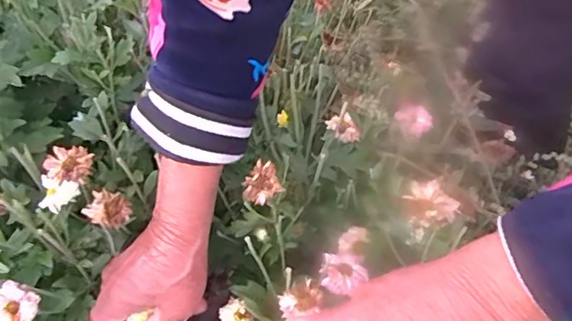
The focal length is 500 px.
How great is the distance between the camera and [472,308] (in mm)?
240

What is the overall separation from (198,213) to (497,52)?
11.79 inches

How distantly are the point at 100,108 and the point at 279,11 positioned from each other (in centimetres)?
15.2

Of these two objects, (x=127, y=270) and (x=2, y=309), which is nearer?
(x=2, y=309)

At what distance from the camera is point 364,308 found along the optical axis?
0.892 ft

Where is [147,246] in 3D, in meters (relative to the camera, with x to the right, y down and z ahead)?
(-0.095, 0.059, 0.342)

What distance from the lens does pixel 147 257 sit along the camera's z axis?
339 millimetres

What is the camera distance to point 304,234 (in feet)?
1.337

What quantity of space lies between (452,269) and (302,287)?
0.116 meters

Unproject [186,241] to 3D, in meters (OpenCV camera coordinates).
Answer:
(-0.067, 0.054, 0.334)

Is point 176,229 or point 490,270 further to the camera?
point 176,229

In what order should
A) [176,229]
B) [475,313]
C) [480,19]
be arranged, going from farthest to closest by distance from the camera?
[480,19]
[176,229]
[475,313]

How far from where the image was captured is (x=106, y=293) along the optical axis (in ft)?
1.141

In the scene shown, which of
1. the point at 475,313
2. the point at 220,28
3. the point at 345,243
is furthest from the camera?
the point at 345,243

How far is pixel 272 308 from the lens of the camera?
37.3cm

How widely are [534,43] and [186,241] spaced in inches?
13.10

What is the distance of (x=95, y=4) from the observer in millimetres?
409

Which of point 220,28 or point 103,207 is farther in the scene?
point 103,207

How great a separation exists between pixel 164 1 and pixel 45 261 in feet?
0.625

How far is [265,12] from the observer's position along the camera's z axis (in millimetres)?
304

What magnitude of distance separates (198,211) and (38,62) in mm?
175

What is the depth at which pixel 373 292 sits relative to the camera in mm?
272

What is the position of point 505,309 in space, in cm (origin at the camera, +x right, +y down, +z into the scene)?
(10.3, 7.0, 23.9)
